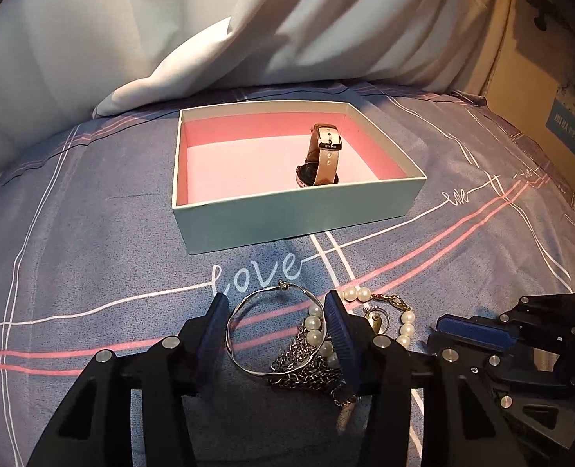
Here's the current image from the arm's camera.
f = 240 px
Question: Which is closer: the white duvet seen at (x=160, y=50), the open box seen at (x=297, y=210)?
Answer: the open box

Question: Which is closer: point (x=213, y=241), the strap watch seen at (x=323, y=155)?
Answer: point (x=213, y=241)

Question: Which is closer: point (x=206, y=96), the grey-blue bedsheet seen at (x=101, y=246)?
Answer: the grey-blue bedsheet seen at (x=101, y=246)

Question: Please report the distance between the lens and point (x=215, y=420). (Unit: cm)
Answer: approximately 9.4 centimeters

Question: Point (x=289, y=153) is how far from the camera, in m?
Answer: approximately 0.251 meters

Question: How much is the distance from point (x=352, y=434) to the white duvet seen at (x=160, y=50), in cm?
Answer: approximately 51.2 centimeters

